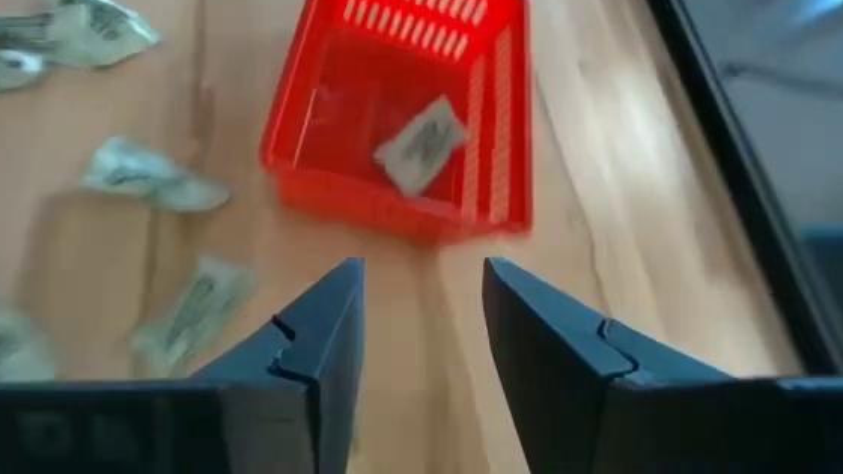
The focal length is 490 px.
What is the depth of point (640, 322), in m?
0.268
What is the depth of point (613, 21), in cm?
38.4
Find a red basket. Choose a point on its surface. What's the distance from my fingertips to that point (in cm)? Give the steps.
Where the fingertips would meet: at (436, 284), depth ≈ 10.9 cm
Red basket: at (413, 32), depth ≈ 29.1 cm
Ahead = object depth − fingertip depth = 29.1 − 10.9 = 18.2 cm
Right of the fingertips ≈ 0.4 cm
Down from the fingertips ≈ -11.9 cm
Distance = √(ahead² + right² + down²) = √(18.2² + 0.4² + (-11.9)²) = 21.7 cm
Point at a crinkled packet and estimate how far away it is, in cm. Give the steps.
Pixel: (172, 339)
Edge pixels: (177, 303), (216, 336)
Apparent size = √((216 − 177)² + (336 − 303)²) = 51 px
Real size ≈ 2.1 cm
Depth = focal length × real size ÷ apparent size = 490 × 2.1 ÷ 51 = 20.2 cm
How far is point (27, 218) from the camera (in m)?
0.197
